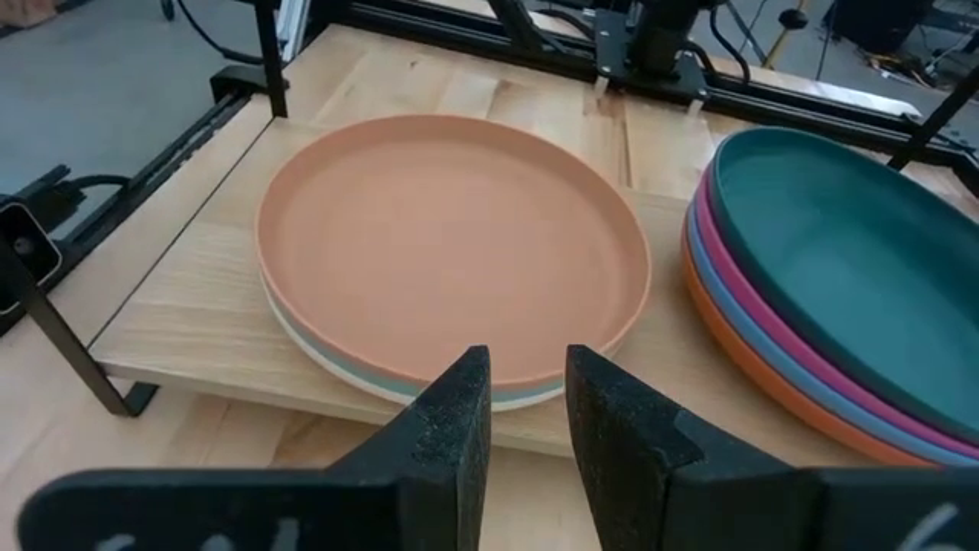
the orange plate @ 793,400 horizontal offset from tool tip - Right by 12.2 cm
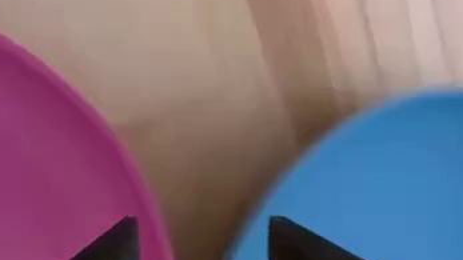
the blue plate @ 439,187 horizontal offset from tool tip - Right by 12.2 cm
